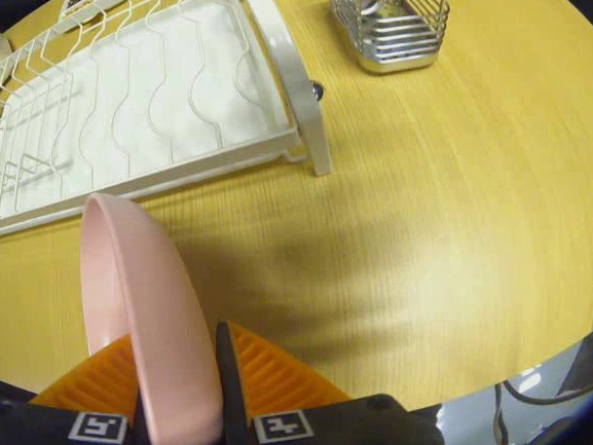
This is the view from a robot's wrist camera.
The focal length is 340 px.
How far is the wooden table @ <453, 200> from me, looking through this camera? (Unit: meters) Approximately 0.207m
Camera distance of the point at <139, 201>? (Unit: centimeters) Approximately 24.7cm
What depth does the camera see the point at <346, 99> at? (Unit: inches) Approximately 9.4in
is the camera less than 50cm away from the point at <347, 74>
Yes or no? Yes
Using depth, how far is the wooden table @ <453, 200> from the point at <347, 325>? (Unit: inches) Approximately 4.4in
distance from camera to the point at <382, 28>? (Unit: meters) Approximately 0.190m
